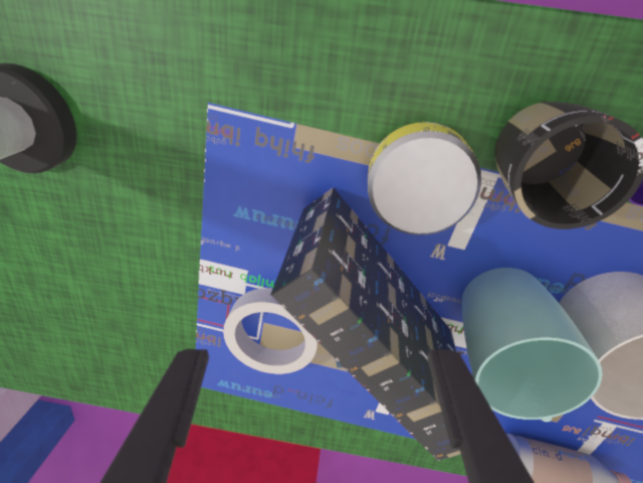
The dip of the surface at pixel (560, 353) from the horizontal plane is 87 degrees.
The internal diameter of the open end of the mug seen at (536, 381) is 8.3 cm.
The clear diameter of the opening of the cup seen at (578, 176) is 6.7 cm.
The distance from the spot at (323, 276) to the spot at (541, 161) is 20.2 cm.
